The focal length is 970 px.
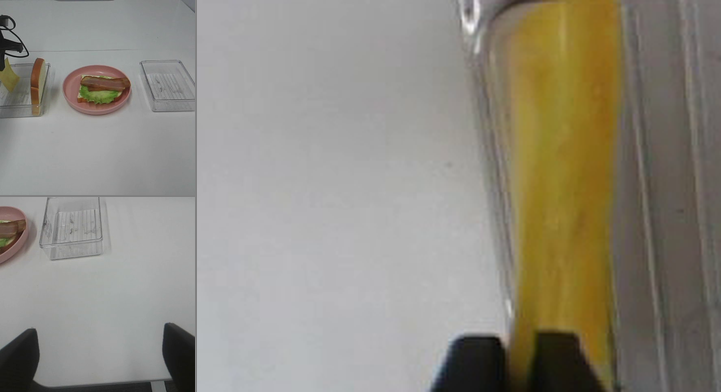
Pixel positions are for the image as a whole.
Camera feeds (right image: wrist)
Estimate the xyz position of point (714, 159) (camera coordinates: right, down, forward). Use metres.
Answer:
(0.051, -0.007, 0.191)

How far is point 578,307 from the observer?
19.4cm

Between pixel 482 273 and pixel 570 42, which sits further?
pixel 482 273

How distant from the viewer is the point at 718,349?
20.4 cm

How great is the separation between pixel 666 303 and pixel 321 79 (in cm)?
8.4

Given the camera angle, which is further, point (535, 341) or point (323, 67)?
point (323, 67)

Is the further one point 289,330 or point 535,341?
point 289,330

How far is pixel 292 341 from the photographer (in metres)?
0.210

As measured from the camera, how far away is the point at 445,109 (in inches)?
7.52

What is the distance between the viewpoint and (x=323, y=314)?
0.680 feet

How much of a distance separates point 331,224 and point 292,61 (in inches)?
1.35

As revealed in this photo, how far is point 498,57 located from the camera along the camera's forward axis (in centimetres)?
18.7

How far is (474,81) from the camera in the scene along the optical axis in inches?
7.44

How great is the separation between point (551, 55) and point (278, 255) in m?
0.070

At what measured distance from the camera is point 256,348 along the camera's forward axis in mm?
210

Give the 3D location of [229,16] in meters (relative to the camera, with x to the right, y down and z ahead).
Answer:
(-0.044, -0.035, 0.188)

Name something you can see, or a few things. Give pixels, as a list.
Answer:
- cheese square [565,154]
